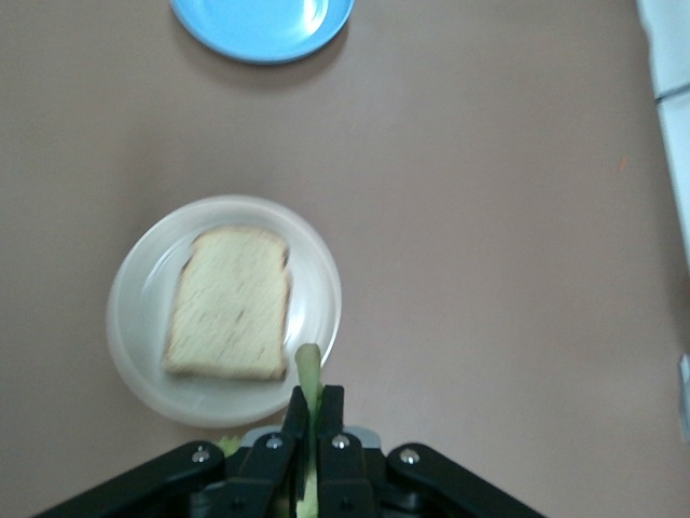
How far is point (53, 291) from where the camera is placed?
374 millimetres

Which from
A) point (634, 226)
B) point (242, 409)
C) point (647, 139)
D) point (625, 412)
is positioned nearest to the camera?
point (242, 409)

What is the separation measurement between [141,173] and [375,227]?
0.238 metres

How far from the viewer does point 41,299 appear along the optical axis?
0.372 metres

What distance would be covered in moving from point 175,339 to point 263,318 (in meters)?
0.076

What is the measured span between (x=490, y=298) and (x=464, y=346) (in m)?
0.057

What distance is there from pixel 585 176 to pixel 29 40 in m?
0.614

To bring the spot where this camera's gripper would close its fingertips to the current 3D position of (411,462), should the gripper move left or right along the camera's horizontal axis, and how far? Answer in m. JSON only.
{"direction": "right", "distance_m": 0.027}

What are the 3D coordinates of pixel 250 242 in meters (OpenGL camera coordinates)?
(-0.088, 0.017, -0.380)

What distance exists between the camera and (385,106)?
1.511ft

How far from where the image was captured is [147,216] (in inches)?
15.78

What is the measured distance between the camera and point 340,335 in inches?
15.64

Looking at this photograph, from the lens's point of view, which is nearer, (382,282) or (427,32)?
(382,282)

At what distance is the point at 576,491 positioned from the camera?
39.2cm

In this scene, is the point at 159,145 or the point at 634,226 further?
the point at 634,226

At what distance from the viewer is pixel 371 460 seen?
116 millimetres

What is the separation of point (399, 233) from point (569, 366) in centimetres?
21.8

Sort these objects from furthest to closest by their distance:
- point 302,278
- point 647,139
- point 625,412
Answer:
point 647,139, point 625,412, point 302,278

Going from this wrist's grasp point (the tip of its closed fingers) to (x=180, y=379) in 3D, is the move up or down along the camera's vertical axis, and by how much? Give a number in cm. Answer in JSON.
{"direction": "down", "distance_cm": 4.3}

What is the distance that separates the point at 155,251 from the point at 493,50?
44.2 cm

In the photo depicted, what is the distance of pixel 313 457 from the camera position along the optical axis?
0.441 feet

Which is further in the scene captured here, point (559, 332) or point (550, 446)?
point (559, 332)

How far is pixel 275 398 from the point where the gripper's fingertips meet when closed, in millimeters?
214

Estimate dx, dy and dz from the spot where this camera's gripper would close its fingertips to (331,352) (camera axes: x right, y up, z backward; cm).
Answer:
(-0.4, -2.6, -22.9)

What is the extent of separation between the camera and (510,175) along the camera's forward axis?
1.511 ft

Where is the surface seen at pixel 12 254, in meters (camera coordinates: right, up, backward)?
(-0.306, 0.006, -0.377)

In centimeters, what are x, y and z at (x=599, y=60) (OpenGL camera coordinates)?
(31.4, 24.8, -51.4)
